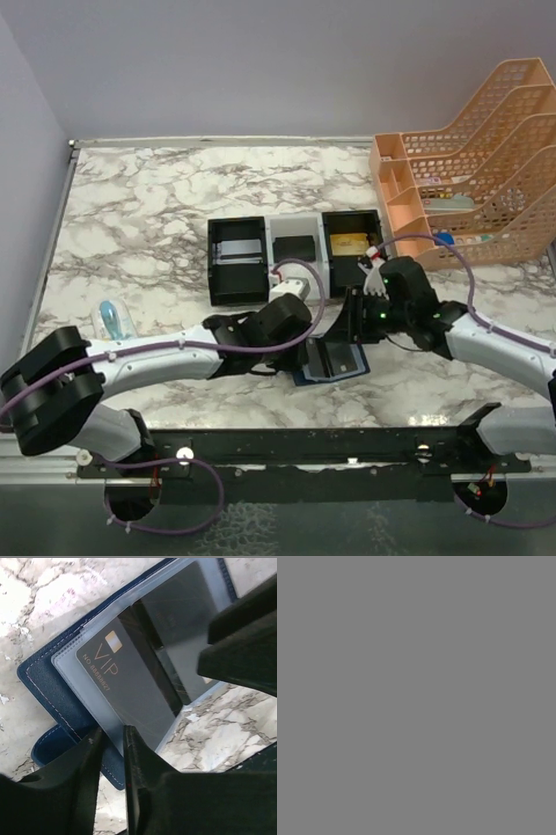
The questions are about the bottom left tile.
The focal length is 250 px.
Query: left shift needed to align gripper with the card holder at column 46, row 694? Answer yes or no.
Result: Yes
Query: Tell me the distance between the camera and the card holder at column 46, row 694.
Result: 13.3 cm
